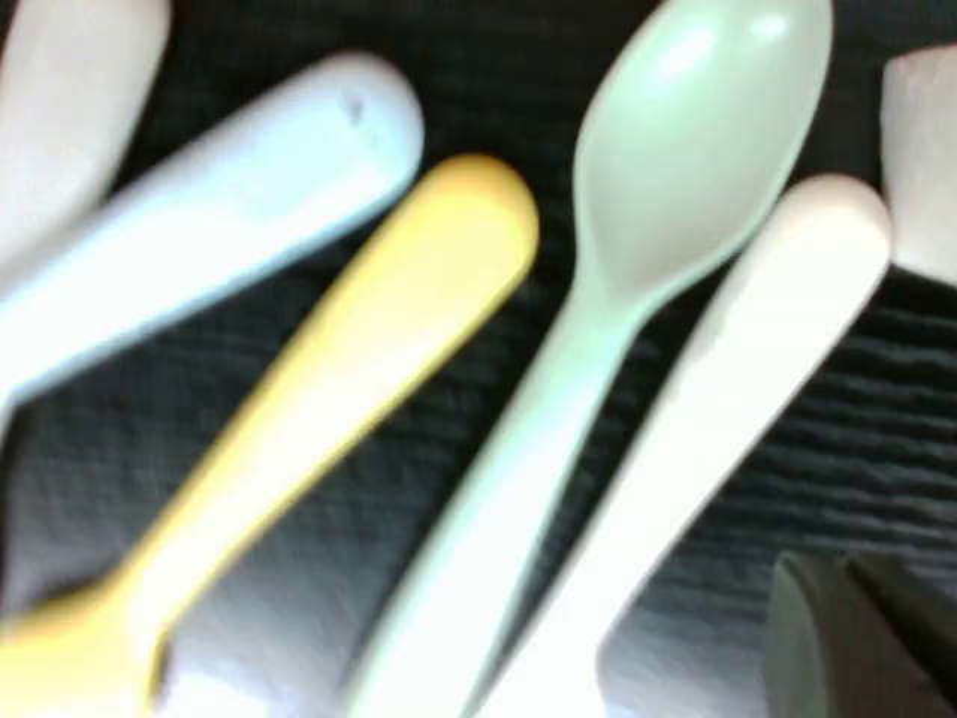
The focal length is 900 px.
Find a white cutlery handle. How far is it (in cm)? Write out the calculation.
Location: (434, 643)
Edge pixels: (453, 496), (537, 542)
Size in pixels = √((537 - 453)² + (542 - 496)²) = 96 px
True size ≈ 2.0 cm
Depth = focal length × true size / size in pixels = 900 × 2.0 / 96 = 18.8 cm
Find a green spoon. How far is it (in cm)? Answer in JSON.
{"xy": [699, 115], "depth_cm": 16.5}
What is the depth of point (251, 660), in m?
0.188
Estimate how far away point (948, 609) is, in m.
0.098
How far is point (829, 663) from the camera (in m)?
0.088
